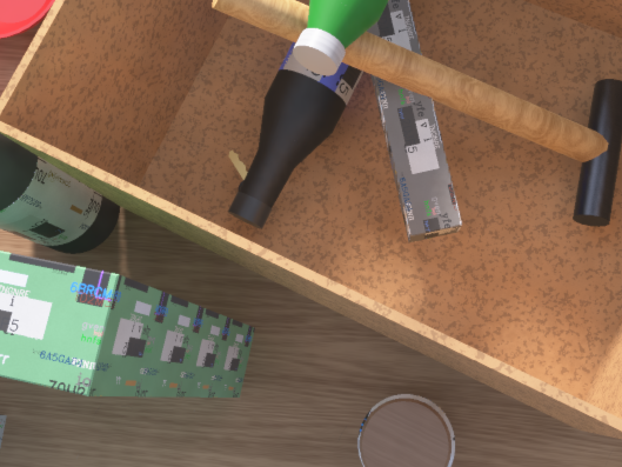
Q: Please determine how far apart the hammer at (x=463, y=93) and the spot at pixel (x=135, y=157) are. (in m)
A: Around 0.265 m.
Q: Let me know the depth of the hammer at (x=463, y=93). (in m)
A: The camera is 0.587 m from the hammer at (x=463, y=93).
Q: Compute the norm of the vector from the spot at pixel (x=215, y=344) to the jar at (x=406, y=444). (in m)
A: About 0.140 m apart.
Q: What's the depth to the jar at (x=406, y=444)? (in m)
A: It's about 0.532 m away.
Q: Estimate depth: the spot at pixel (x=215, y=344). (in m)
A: 0.570 m, roughly.
